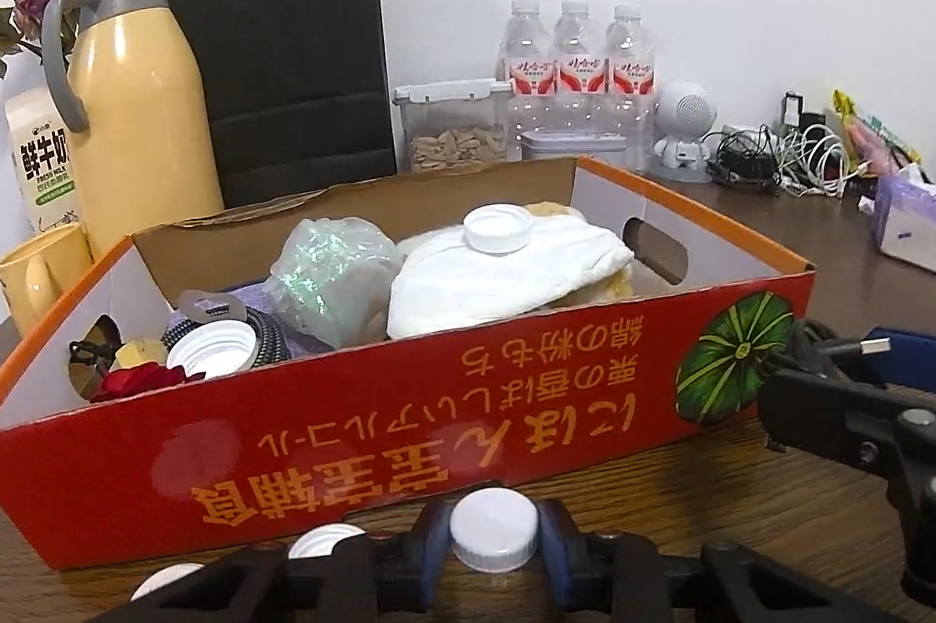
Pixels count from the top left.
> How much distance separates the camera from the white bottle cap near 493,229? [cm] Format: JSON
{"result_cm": 21.7}
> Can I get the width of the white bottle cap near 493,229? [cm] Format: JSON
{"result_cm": 2.9}
